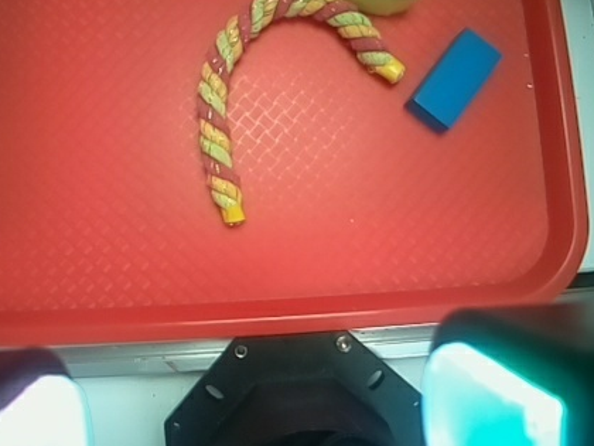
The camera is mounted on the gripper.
the spot at pixel (207,84) to the plain blue block seen at (454,79) dist	0.150 m
camera range to the red tray seen at (256,306)	0.279 m
